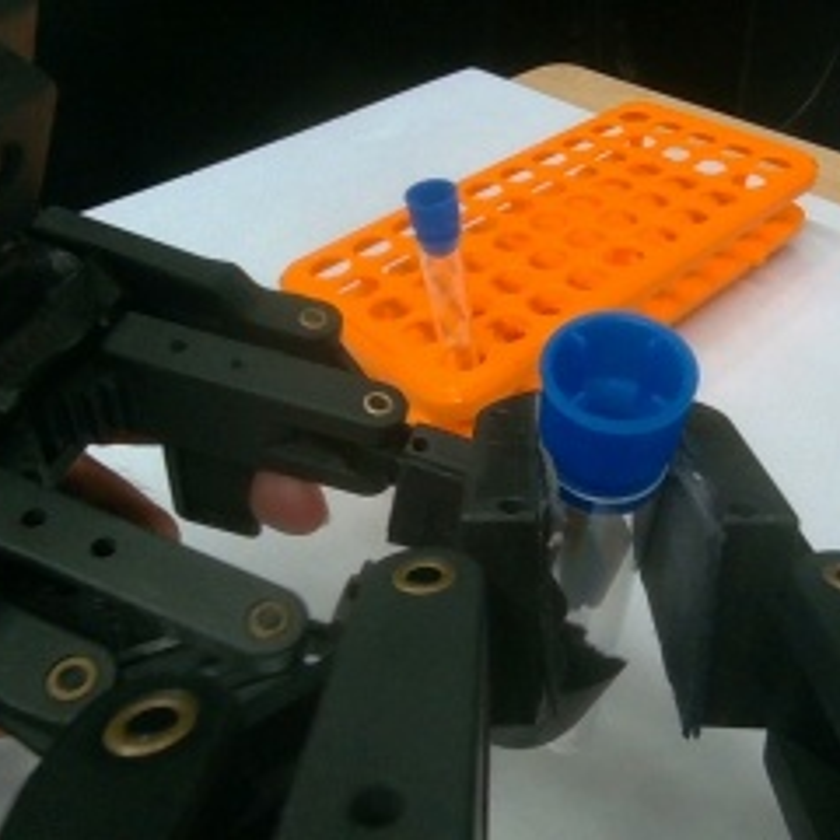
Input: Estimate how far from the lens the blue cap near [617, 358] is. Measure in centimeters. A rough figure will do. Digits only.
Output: 7
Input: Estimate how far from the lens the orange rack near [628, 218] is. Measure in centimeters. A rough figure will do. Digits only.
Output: 35
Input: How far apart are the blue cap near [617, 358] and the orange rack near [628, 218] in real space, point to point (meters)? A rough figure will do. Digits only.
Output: 0.29
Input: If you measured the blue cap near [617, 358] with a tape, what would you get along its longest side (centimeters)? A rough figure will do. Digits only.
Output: 2
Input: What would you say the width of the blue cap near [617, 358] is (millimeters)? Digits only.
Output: 13
